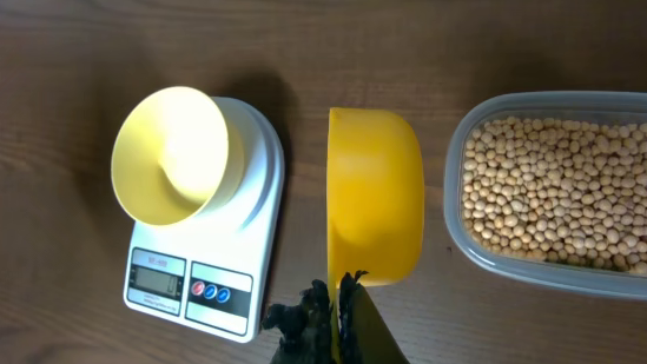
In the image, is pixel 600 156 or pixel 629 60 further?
pixel 629 60

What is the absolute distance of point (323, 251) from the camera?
0.34 meters

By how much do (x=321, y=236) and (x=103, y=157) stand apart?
288 mm

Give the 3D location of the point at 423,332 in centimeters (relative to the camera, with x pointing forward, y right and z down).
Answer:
(30.6, 8.0, 12.1)

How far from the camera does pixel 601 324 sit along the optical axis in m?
0.27

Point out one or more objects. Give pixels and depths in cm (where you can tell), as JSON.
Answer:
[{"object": "scoop", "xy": [371, 193]}, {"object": "tub", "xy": [455, 193], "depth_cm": 24.9}]

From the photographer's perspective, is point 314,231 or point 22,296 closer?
point 314,231

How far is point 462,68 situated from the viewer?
0.33m

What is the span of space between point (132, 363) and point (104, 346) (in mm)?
41

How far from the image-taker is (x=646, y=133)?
0.777 ft

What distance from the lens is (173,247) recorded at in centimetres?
36.9

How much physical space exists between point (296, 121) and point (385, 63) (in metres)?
0.10

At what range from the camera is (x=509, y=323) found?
288 millimetres

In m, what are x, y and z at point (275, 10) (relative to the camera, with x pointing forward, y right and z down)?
(0.408, -0.052, -0.185)

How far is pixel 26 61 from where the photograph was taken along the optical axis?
1.732 ft

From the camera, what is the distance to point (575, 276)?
22.2cm

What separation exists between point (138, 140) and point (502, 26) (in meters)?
0.34

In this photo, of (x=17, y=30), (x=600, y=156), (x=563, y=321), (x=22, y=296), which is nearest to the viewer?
(x=600, y=156)
